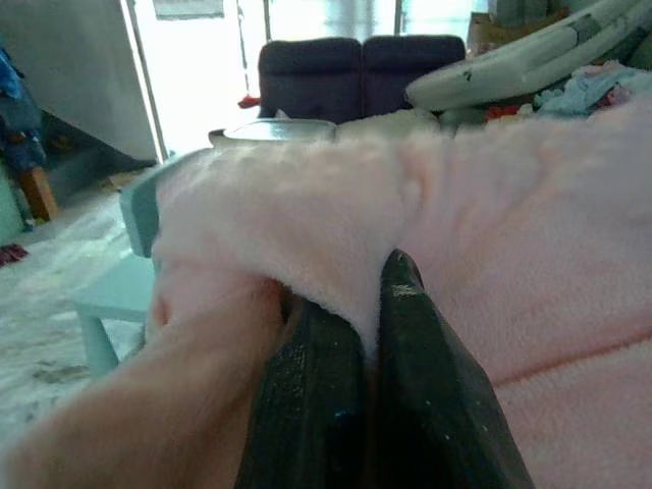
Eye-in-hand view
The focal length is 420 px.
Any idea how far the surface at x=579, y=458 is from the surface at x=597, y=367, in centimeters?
roughly 1.9cm

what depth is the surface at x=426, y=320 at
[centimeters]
Estimated at 6.6cm.

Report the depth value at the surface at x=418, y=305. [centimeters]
About 6.8cm.

